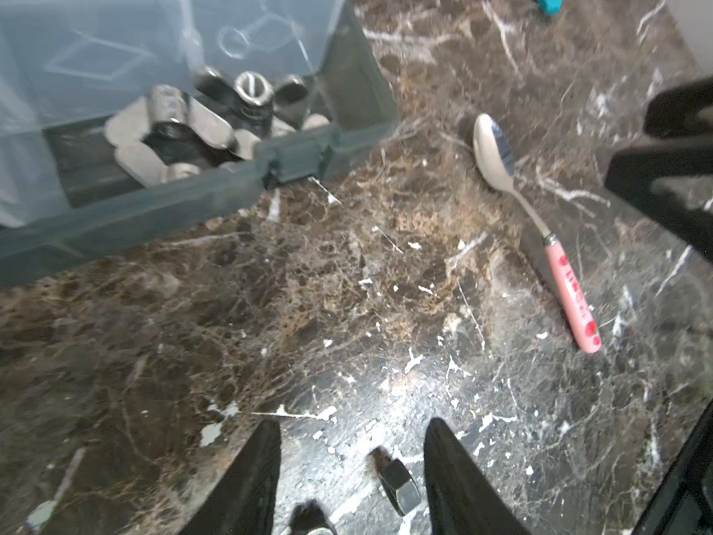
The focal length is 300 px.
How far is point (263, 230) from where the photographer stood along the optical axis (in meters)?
0.163

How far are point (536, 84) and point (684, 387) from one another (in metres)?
0.273

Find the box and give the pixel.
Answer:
(158,217)

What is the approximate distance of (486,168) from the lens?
0.213 metres

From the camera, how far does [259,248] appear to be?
6.34 inches

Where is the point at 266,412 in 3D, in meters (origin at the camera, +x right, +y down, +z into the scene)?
(-0.045, 0.068, 0.149)

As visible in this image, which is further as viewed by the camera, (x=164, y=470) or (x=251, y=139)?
(x=251, y=139)

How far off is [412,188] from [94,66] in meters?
0.168

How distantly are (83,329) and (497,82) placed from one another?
1.016ft

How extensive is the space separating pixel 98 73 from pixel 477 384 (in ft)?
0.804

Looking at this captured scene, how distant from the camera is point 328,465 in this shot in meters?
0.155

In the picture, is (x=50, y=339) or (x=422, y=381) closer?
(x=50, y=339)

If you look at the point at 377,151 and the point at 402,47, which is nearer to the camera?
the point at 377,151

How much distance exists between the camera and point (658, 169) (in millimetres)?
108

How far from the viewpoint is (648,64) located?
1.073ft

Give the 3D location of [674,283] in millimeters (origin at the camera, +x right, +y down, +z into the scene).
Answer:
(291, 13, 280)

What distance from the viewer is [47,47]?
0.105 meters

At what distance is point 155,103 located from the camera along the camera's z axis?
0.139 metres
